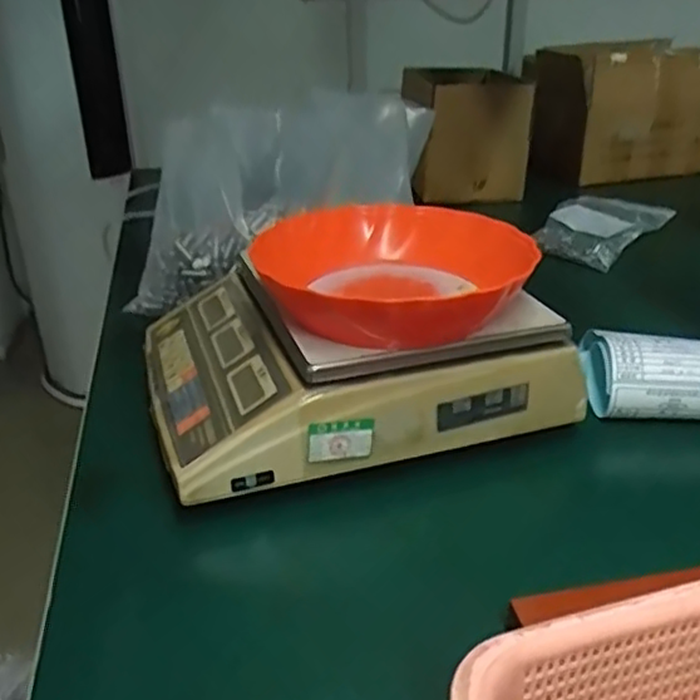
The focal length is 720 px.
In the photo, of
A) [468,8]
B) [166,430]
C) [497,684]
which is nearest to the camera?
[497,684]

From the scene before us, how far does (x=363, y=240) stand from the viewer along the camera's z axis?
0.63m

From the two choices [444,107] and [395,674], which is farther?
[444,107]

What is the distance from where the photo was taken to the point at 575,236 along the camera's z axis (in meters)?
1.00

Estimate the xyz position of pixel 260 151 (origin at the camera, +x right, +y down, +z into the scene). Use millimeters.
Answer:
(-106, -234, 843)

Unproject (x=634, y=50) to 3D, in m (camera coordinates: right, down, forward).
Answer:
(0.514, -0.541, 1.294)

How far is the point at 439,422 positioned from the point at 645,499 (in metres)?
0.20

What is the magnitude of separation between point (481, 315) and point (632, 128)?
1.00m

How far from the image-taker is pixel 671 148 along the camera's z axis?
135.8 centimetres

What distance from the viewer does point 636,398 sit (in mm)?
594

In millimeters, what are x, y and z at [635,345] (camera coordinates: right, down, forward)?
(242, -4, 608)

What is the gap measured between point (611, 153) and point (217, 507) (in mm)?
1112

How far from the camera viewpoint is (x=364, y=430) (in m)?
0.51

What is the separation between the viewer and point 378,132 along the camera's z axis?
2.692ft

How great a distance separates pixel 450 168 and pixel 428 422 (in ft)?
2.59

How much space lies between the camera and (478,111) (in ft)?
3.88

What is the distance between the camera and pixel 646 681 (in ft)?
1.14

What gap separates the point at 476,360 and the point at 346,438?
11.1 cm

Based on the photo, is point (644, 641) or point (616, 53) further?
point (616, 53)

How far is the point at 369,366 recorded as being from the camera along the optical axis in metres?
0.50

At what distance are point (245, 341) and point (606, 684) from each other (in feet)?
1.18

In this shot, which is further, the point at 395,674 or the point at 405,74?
the point at 405,74

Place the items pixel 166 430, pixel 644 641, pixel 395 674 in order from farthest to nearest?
1. pixel 166 430
2. pixel 395 674
3. pixel 644 641
